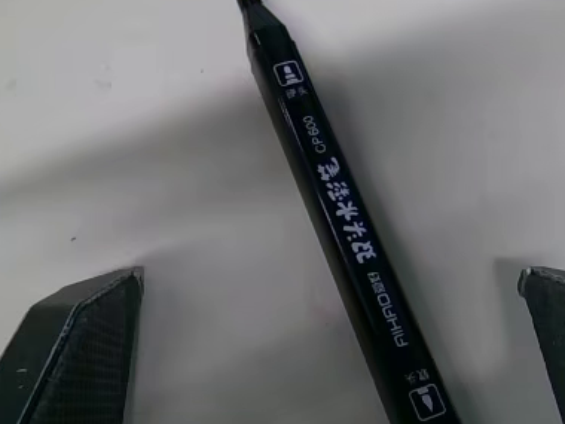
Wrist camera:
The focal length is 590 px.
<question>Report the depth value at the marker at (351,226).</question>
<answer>11 centimetres, roughly.</answer>
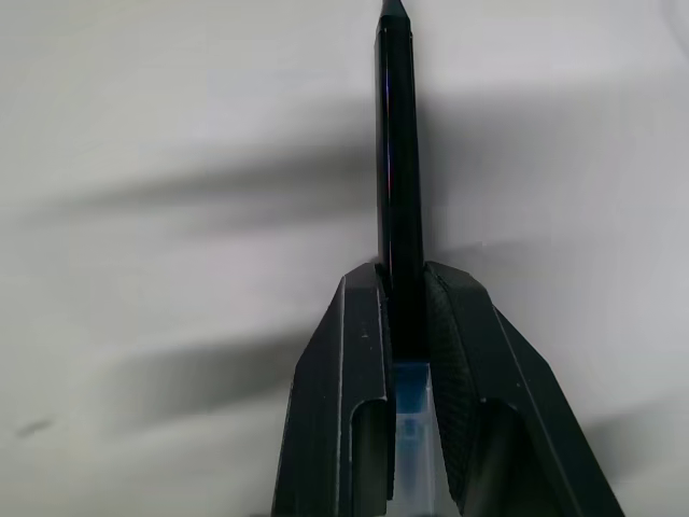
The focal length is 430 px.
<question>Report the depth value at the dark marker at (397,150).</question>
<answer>10 centimetres, roughly.</answer>
